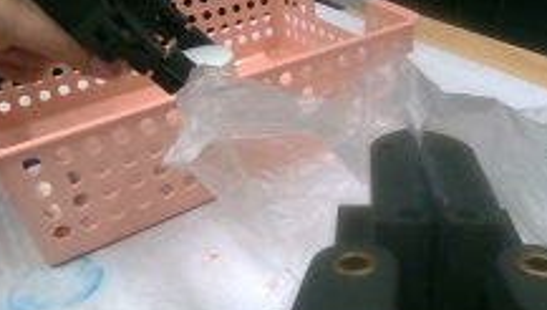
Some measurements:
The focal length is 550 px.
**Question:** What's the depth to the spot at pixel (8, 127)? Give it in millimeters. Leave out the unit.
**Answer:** 479

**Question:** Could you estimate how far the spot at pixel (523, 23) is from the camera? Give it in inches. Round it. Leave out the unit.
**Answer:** 63

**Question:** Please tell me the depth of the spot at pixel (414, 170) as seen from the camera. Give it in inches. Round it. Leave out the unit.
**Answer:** 4

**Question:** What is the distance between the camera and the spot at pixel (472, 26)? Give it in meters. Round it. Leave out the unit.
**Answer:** 1.60

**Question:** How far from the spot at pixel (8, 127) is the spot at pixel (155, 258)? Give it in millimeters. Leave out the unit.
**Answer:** 219

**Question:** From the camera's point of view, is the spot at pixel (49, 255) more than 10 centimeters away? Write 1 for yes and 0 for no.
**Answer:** 1

